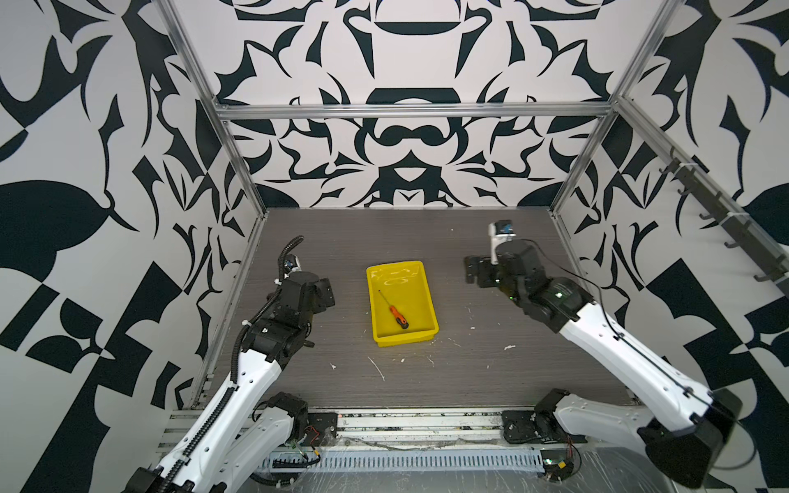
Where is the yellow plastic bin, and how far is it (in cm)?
(403, 311), 94.6 cm
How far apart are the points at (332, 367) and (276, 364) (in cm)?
38.0
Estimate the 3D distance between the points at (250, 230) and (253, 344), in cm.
82.3
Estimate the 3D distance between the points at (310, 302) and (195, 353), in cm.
53.2
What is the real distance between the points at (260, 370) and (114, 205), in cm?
46.6
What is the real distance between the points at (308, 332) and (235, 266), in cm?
66.4
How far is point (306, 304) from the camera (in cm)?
58.6
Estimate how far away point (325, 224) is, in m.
1.256
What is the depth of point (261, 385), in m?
0.495
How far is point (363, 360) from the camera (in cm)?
86.2
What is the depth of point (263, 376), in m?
0.480
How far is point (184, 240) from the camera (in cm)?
84.0
